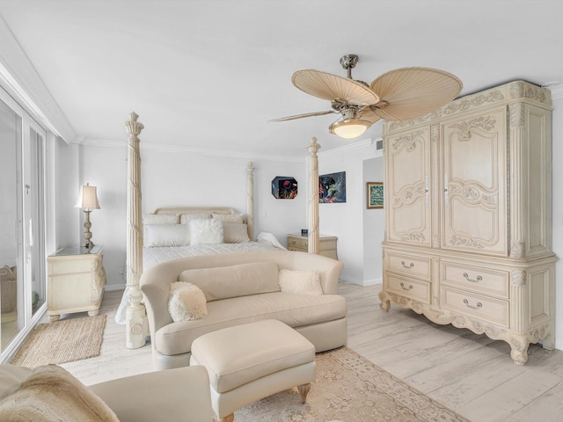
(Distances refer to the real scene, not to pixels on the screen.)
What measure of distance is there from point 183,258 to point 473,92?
3101mm

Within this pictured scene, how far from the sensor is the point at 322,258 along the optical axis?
9.91ft

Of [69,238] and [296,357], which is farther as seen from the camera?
[69,238]

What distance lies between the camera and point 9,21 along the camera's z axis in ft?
5.53

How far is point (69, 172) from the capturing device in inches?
169

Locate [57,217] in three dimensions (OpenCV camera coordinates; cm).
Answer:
(-306, 9, 411)

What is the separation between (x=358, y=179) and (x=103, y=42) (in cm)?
385

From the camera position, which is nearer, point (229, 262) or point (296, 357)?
point (296, 357)

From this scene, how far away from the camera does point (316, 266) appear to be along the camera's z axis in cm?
300

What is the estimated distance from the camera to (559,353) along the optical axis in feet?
8.41

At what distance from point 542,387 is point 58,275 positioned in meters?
4.53

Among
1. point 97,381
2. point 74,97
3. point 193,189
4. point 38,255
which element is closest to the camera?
point 97,381

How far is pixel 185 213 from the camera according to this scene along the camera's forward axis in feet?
16.1

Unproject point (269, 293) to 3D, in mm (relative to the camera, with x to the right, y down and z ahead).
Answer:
(-116, 802, 2926)

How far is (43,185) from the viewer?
3.71 m

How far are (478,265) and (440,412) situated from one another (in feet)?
4.49

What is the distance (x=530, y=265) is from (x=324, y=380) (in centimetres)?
189

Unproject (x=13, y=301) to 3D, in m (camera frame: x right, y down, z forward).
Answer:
(-2.40, 0.82, 2.69)

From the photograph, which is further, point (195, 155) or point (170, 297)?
point (195, 155)

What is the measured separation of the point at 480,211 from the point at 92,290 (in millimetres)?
4162

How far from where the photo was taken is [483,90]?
266 cm

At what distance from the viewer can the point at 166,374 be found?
4.20 ft

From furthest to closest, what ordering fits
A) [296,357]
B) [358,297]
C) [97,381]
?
[358,297] → [97,381] → [296,357]
